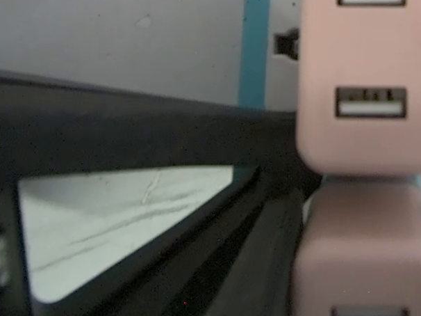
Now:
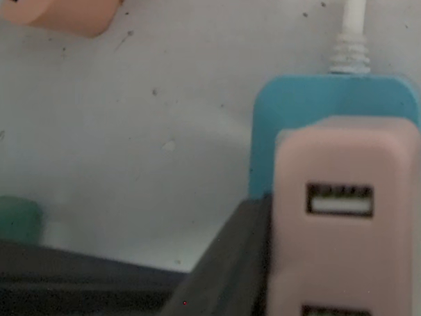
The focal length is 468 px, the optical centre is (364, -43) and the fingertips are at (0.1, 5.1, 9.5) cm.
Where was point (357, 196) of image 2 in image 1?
out of view
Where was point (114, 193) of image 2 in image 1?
[83, 69]
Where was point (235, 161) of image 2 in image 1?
[219, 35]
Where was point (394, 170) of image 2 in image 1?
out of view
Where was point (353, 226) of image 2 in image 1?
[387, 13]
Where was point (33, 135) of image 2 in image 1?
out of view
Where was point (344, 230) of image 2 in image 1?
[377, 17]
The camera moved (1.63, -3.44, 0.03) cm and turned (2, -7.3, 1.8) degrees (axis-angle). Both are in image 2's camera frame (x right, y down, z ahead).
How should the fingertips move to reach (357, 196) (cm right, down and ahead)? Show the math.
Match in image 1: out of view, so can't triangulate
Depth by eye ≈ 8.4 cm
Right of the camera ≈ -0.1 cm
Down from the camera ≈ 4.0 cm
Offset = (right, down, depth) - fingertips = (-0.1, 4.0, 8.4) - (0.1, 5.1, 9.5) = (-0.2, -1.1, -1.1) cm
Is that point where the fingertips would close? maybe
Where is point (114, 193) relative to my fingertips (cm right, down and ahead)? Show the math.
Match in image 1: (83, 69)
Lens distortion: small, but non-square pixels can throw off triangulation
Depth by eye ≈ 16.6 cm
Right of the camera ≈ -8.9 cm
Down from the camera ≈ 7.8 cm
Offset = (right, down, depth) - fingertips = (-8.9, 7.8, 16.6) - (0.1, 5.1, 9.5) = (-9.0, 2.7, 7.1) cm
Is that point where the fingertips would close? no
